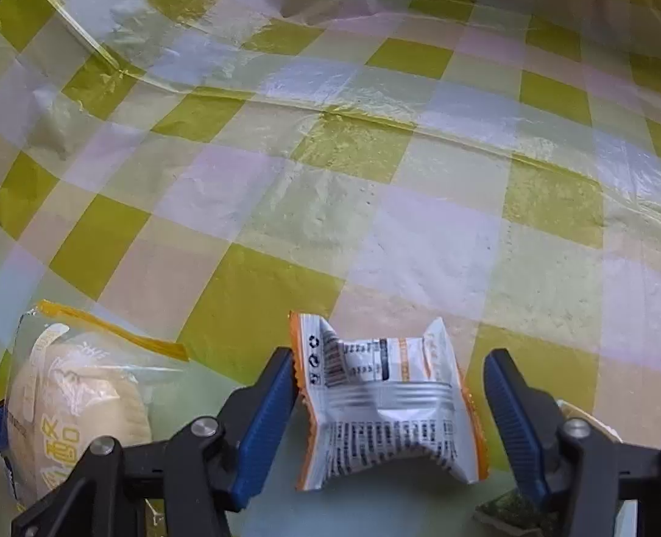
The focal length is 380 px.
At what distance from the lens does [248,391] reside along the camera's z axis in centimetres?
9.6

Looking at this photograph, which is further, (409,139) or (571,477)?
(409,139)

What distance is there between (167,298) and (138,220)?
57 millimetres

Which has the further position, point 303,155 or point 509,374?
point 303,155

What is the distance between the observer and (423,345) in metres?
0.109

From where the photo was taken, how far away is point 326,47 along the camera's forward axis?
26.1 centimetres

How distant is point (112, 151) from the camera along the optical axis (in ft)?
0.718

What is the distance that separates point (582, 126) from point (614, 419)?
0.625 ft

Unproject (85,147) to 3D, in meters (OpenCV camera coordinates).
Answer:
(-0.186, -0.086, 0.225)

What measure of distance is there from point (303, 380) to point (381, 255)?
7.0 centimetres

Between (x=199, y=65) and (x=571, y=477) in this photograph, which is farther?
(x=199, y=65)

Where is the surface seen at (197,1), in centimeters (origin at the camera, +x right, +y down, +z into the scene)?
(-13.5, -24.1, 26.7)

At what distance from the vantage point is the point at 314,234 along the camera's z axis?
0.552 ft

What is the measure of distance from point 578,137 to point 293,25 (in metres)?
0.254

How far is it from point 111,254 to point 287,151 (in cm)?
11.2

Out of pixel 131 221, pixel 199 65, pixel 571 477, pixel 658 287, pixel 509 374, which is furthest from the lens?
pixel 199 65

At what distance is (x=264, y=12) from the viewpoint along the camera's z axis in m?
0.287

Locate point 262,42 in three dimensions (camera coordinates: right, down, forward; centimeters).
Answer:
(-6.4, -18.8, 27.2)

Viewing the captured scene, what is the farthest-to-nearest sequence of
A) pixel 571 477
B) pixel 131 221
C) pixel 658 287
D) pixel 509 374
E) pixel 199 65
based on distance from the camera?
pixel 199 65 > pixel 131 221 > pixel 658 287 > pixel 509 374 > pixel 571 477

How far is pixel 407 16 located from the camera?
27.9cm

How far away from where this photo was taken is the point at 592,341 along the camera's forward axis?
0.128 meters

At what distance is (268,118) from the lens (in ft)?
0.710

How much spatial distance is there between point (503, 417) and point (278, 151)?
170mm
